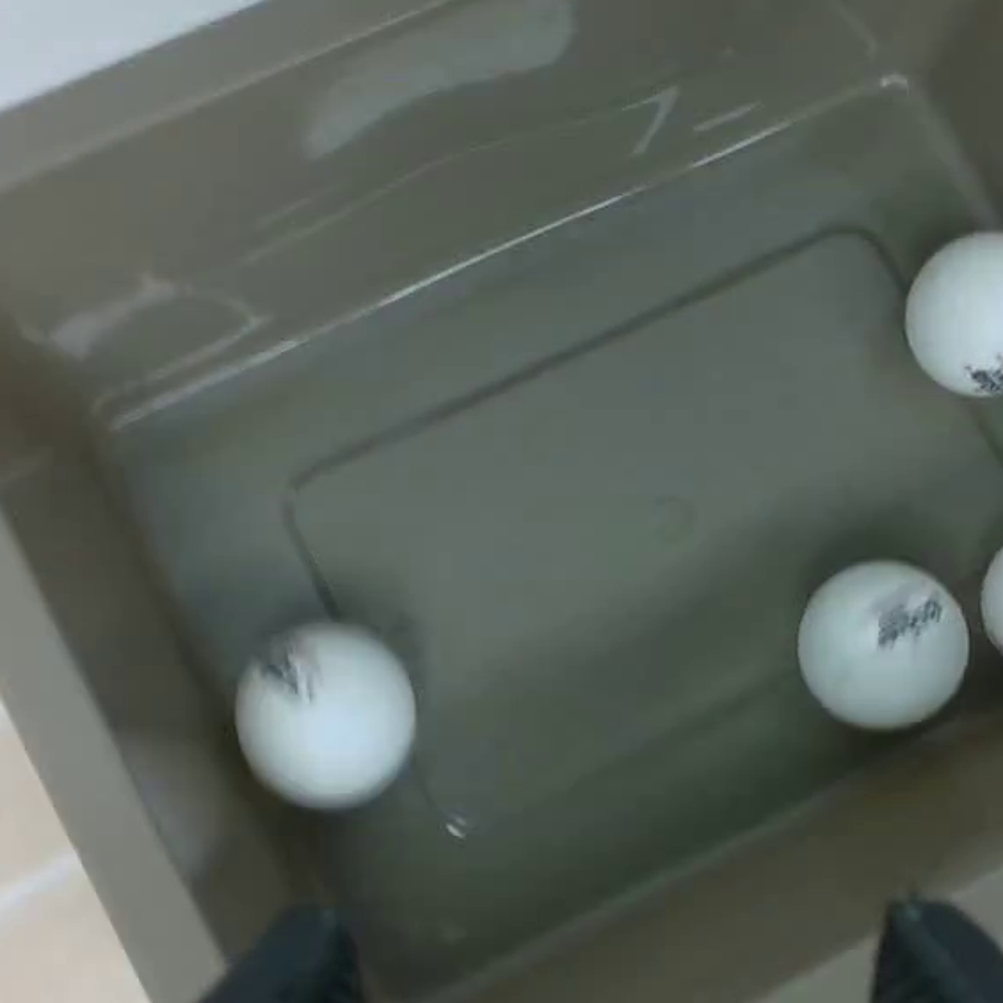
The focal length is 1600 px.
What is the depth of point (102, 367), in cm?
36.9
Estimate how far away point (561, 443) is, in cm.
40.1
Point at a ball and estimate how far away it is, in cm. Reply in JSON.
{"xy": [884, 626], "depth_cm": 36.7}
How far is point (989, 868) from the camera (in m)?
0.307
